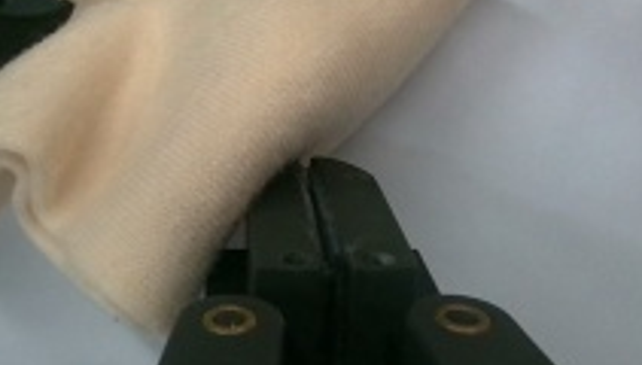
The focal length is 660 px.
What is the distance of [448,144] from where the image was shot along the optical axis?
11.2 cm

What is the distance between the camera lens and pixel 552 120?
109 millimetres

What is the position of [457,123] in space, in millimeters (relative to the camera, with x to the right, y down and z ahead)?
(22, -10, 113)

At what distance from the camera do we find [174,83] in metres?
0.079

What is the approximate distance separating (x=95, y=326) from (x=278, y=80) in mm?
68

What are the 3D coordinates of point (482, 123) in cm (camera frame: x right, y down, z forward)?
(2.6, -1.0, 11.2)

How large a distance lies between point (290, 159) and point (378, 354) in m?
0.028

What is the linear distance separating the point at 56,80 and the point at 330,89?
0.034m

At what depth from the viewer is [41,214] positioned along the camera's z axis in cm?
7.4

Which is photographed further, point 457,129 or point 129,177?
point 457,129

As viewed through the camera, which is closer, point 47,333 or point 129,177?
point 129,177

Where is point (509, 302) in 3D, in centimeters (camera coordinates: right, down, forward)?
(2.8, 1.8, 10.4)

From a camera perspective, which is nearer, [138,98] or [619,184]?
[138,98]

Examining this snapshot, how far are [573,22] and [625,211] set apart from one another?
0.032 meters

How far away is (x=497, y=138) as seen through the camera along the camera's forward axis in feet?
0.363

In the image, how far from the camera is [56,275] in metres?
0.124

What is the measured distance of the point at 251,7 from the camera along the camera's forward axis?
8.0 cm

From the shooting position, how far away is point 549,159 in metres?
0.108

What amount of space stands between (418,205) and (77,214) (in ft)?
0.188

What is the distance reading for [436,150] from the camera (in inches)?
4.43

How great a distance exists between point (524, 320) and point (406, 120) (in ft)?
0.122
